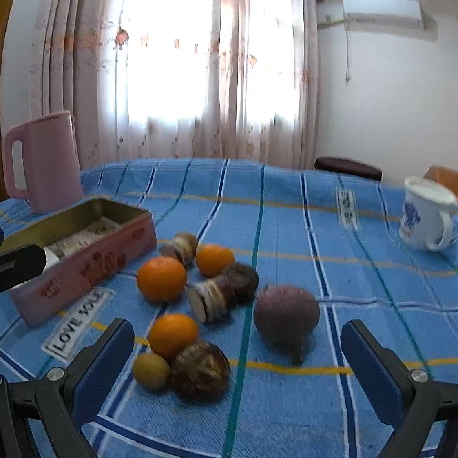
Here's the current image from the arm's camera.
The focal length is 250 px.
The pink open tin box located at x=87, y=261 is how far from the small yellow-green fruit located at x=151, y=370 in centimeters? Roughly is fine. 14 centimeters
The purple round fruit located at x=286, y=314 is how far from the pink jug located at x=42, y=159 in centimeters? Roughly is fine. 54 centimeters
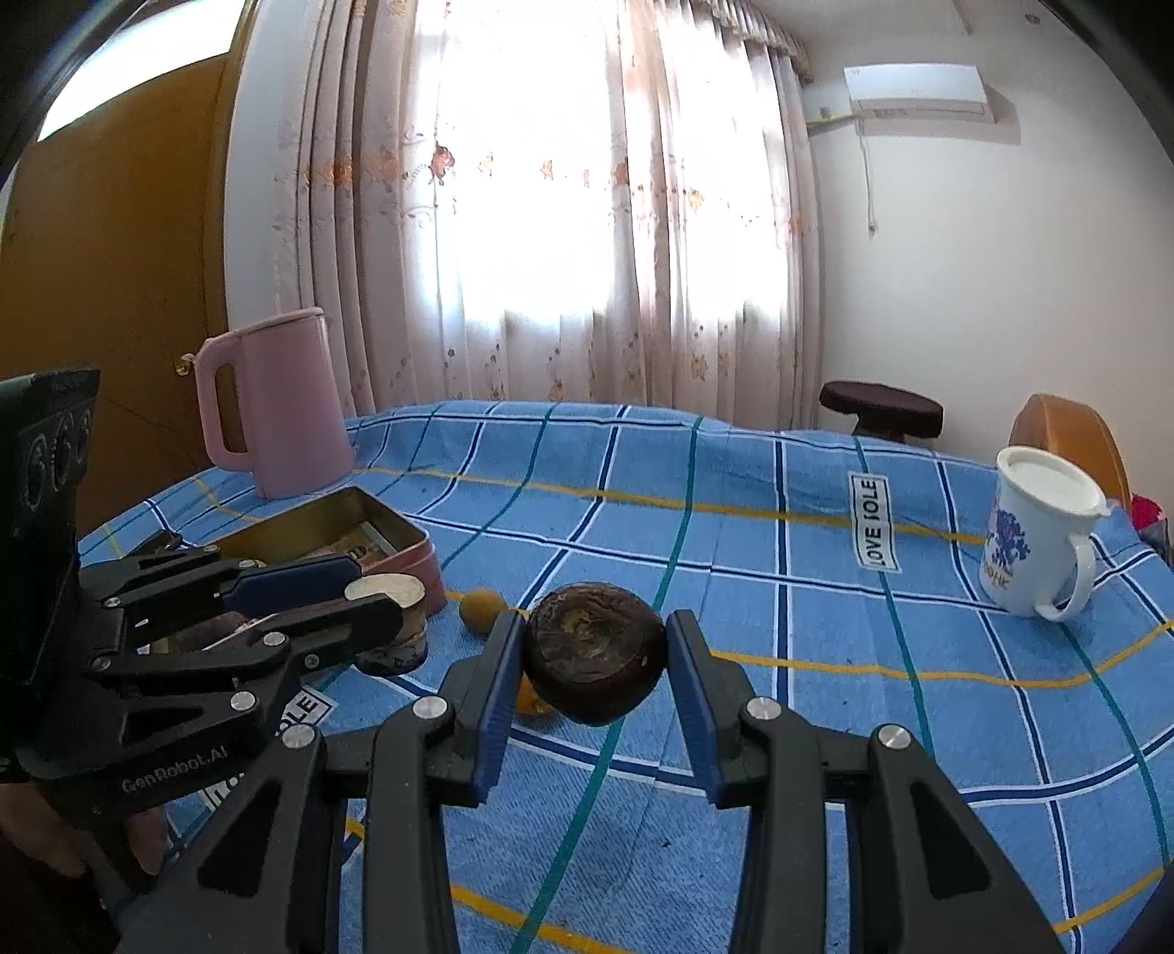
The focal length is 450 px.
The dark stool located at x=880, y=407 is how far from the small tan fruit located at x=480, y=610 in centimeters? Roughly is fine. 191 centimeters
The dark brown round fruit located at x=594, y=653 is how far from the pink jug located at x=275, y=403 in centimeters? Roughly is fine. 50 centimeters
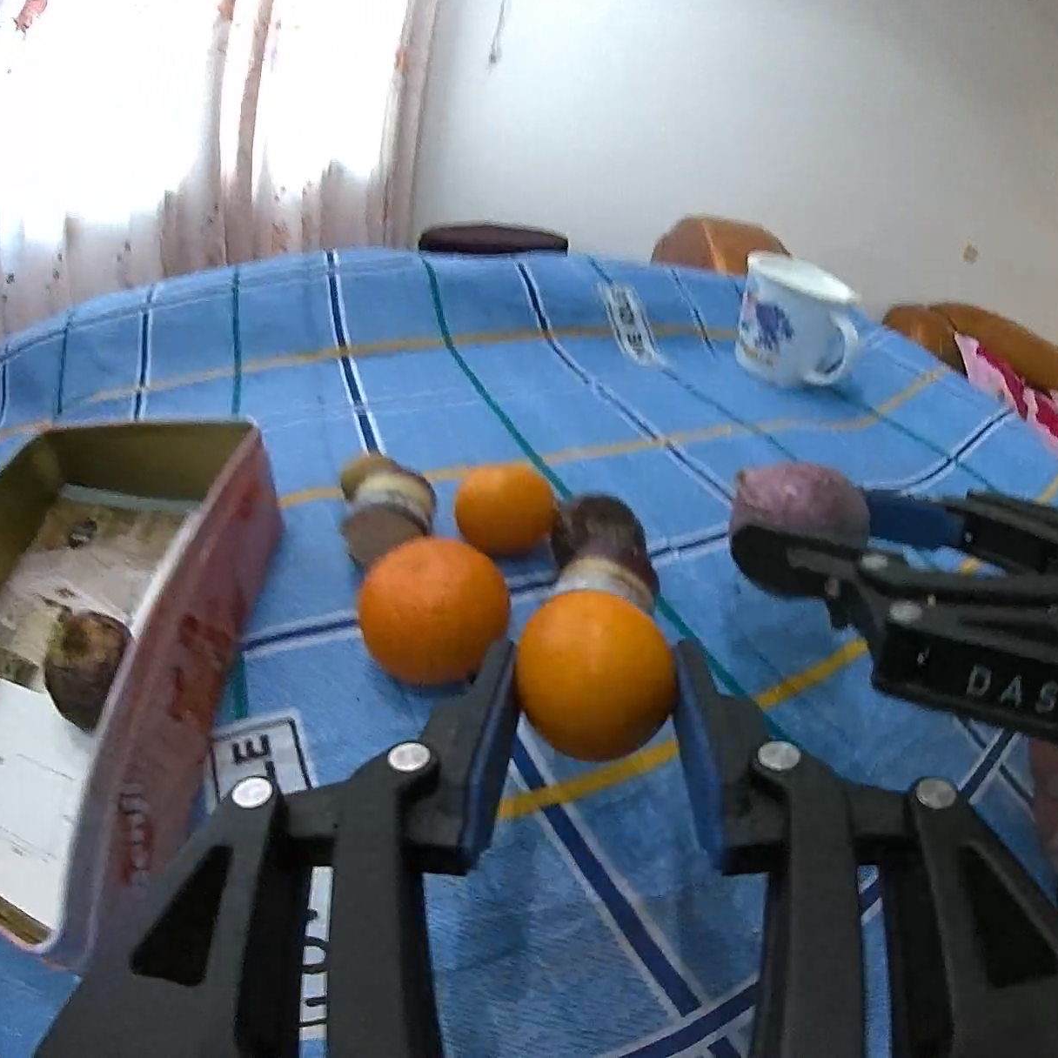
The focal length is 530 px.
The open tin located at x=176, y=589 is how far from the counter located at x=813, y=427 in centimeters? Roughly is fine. 38 centimeters
